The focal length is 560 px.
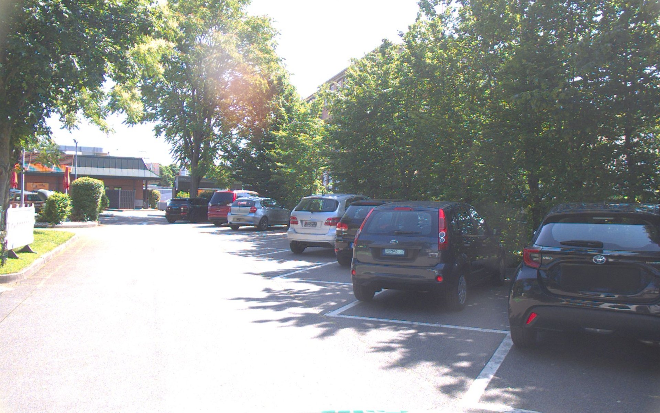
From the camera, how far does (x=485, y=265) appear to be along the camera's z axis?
8.69m

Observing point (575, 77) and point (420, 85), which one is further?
point (420, 85)

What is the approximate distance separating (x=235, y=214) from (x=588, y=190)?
17357mm

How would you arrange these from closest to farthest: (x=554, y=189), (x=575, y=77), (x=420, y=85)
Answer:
(x=575, y=77) < (x=554, y=189) < (x=420, y=85)

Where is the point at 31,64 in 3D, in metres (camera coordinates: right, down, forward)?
(-6.67, -2.90, 12.19)

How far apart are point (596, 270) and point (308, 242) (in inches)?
394

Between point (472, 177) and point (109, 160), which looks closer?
point (472, 177)

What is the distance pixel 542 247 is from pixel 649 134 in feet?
19.8

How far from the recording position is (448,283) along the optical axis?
7.39m

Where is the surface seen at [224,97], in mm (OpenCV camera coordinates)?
(-7576, -6875, 38036)

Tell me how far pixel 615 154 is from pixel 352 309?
16.6 feet

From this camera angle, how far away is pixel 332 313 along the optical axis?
760 centimetres

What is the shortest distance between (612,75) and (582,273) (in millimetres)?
5071

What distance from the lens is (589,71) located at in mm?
9268

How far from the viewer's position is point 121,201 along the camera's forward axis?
5528cm

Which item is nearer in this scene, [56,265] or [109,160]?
[56,265]

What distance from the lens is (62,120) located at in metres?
20.6

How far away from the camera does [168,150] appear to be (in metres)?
39.5

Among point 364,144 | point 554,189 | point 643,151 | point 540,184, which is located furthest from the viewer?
point 364,144

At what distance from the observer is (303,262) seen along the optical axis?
13311 millimetres

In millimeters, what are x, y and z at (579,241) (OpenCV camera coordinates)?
(2876, 433, 6537)

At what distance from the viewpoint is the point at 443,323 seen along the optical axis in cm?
700

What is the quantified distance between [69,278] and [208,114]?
3320 centimetres
